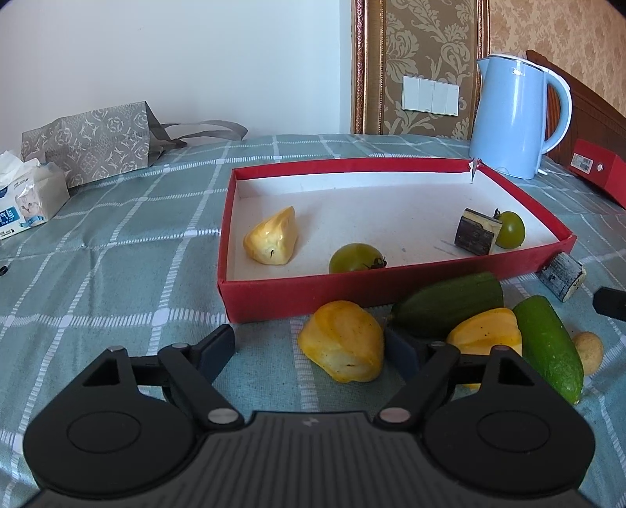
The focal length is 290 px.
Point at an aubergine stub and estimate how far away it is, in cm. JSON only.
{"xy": [477, 231], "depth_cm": 21.2}
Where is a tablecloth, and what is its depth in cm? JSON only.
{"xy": [117, 250], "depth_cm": 23.9}
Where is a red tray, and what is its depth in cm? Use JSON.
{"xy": [391, 297], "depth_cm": 17.8}
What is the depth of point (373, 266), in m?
0.17
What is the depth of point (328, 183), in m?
0.32
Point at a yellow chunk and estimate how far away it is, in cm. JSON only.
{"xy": [272, 238], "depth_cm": 20.3}
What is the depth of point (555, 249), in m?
0.19
